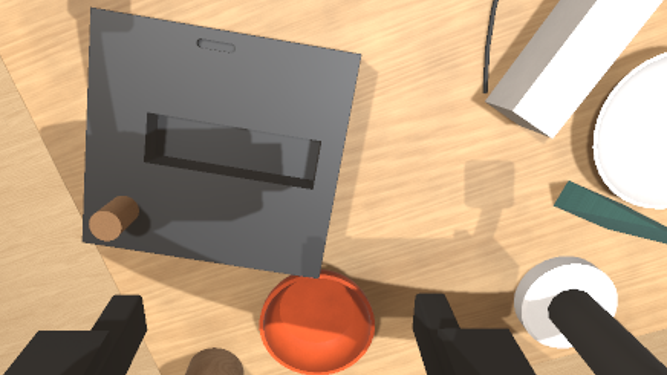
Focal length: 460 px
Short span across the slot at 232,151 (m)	0.039 m
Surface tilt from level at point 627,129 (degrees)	0 degrees
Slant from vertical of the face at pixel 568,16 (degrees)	0 degrees
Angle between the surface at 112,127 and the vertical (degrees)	90 degrees
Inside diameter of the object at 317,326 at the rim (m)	0.100 m
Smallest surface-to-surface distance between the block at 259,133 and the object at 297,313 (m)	0.013 m
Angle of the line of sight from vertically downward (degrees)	17 degrees
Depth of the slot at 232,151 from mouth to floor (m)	0.027 m
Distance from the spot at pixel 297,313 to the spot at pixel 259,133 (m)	0.190 m
